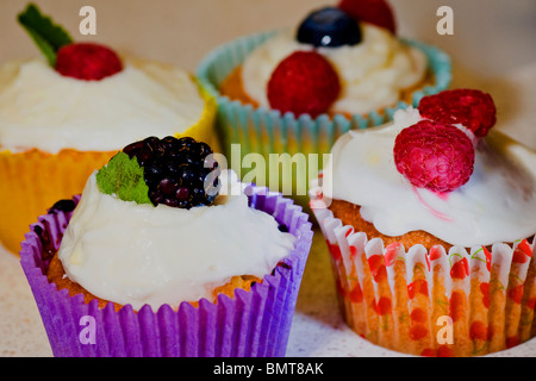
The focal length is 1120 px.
depth reading for the cupcake at pixel (168, 258)	10.7 inches.
range to the pleated paper liner at pixel (166, 323)	10.6 inches.
depth of the white icing swirl at pixel (168, 247)	10.7 inches.
the green leaf garnish at pixel (124, 179) z distance from camera	10.9 inches.
measured depth of the spot at (323, 191)	12.2 inches.
straight-line distance the white icing swirl at pixel (168, 247) to the cupcake at pixel (168, 258)	0.1 inches.
